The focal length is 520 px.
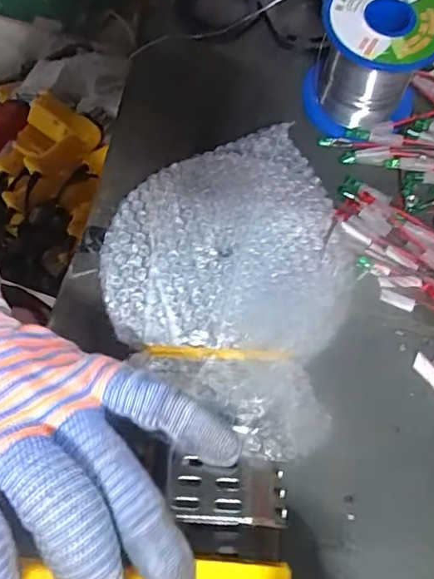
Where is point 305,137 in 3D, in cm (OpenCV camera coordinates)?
(5.3, -9.1, 31.1)

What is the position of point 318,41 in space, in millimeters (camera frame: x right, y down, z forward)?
(63, -155, 323)

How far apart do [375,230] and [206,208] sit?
9.2 cm

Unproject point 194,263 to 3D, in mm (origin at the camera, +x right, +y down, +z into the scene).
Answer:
(-11, -13, 255)

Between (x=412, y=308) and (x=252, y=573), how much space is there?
15.4 centimetres

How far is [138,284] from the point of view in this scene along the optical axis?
0.249m

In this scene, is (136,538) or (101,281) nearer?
(136,538)

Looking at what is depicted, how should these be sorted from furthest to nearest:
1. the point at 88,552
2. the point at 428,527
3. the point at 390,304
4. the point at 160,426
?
the point at 390,304
the point at 428,527
the point at 160,426
the point at 88,552

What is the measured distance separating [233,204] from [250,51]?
0.131 meters

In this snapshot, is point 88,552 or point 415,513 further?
point 415,513

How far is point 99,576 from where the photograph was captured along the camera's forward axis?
159 mm

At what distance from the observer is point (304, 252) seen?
0.256 m

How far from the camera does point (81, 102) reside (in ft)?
3.266

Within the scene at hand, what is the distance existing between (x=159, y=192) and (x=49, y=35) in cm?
123.4

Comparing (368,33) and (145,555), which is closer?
(145,555)

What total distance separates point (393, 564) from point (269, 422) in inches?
3.81

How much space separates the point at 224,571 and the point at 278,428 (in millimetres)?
52

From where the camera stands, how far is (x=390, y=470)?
24.5cm

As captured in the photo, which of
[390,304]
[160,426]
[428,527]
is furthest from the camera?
[390,304]

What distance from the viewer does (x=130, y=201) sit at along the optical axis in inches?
10.73

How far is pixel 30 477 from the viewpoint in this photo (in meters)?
0.161

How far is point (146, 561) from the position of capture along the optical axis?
0.170 metres

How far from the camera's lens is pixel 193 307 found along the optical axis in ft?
0.800
